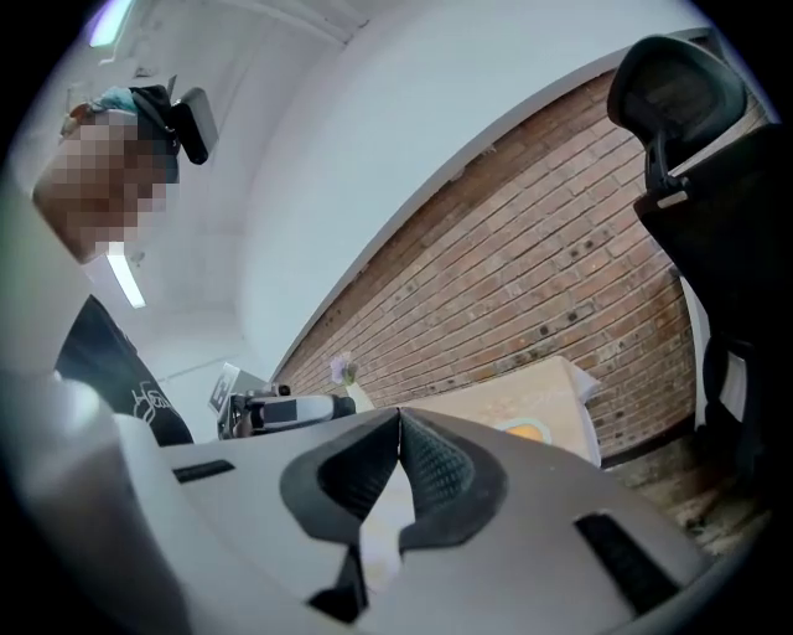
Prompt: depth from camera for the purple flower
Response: about 726 mm

